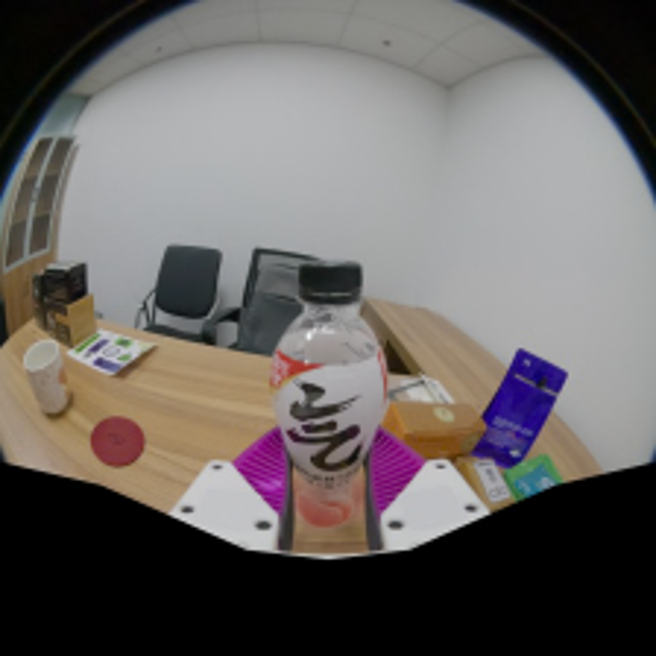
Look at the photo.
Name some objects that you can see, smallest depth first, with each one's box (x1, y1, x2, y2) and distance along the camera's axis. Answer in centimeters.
1. brown box: [384, 401, 486, 460]; 29.3 cm
2. white and purple package: [471, 348, 568, 469]; 31.4 cm
3. black office chair: [217, 249, 316, 354]; 104.8 cm
4. black office chair: [135, 246, 223, 346]; 121.9 cm

